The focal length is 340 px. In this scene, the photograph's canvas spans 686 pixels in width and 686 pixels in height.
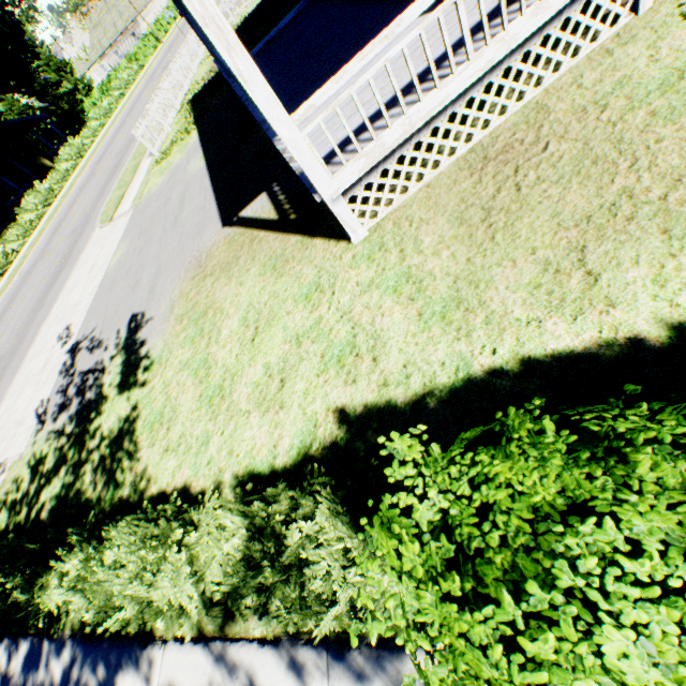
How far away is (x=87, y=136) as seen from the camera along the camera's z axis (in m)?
32.2

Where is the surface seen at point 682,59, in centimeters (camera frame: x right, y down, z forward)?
(412, -344, 416)

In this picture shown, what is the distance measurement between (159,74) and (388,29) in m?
39.7

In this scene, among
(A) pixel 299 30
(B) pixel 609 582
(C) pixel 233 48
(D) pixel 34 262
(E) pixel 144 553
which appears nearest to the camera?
(B) pixel 609 582

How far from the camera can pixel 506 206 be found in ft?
14.7

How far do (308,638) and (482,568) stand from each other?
261cm

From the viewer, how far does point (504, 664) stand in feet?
3.95

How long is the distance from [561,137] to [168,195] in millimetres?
12465

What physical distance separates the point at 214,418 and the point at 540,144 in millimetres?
6218

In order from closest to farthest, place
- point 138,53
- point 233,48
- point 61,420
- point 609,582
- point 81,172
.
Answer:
point 609,582, point 233,48, point 61,420, point 81,172, point 138,53

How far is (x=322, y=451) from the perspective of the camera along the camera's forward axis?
4.20m

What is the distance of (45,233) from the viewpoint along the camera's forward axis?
74.2 feet

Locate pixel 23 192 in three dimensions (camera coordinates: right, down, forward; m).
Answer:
(-35.48, -16.70, 38.03)

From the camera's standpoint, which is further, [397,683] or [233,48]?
[233,48]

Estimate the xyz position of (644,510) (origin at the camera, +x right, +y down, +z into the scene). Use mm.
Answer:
(1151, 640, 1309)

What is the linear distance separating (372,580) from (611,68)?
265 inches

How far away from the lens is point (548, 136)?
4676 mm

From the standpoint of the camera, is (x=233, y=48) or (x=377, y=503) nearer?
(x=377, y=503)

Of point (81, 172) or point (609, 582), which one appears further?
point (81, 172)

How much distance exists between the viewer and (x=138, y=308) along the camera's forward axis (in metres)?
9.12

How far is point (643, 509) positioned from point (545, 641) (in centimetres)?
63

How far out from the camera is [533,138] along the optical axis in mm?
4797

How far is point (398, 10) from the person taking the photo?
7012 millimetres
